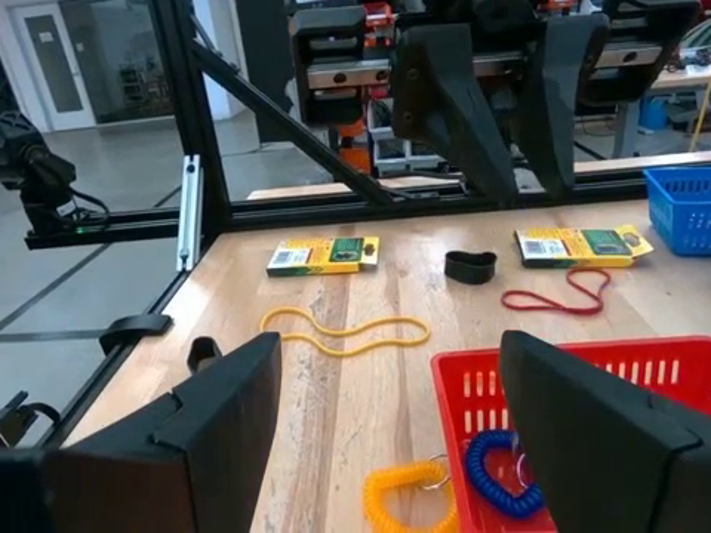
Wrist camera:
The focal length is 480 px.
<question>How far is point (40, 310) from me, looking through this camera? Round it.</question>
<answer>231 cm from the camera.</answer>
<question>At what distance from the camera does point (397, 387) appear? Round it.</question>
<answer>34 cm from the camera.</answer>
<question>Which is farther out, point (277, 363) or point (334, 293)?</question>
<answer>Point (334, 293) is farther.</answer>
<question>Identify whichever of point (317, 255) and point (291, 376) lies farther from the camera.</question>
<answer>Point (317, 255) is deeper.</answer>
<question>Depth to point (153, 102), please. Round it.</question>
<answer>474 cm or so.</answer>
